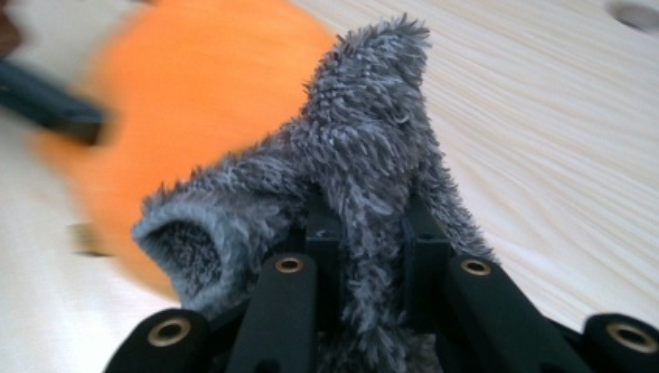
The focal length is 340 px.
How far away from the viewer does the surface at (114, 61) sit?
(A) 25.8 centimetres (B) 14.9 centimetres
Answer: A
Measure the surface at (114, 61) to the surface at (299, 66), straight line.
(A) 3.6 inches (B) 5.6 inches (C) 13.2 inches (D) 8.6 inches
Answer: B
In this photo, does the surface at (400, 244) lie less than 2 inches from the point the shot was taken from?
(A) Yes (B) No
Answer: B
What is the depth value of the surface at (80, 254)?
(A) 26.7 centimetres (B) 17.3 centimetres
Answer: B
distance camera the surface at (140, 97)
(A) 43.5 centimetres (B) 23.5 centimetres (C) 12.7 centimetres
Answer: B
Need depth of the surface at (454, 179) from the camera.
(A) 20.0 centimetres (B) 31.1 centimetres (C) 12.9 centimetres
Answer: A
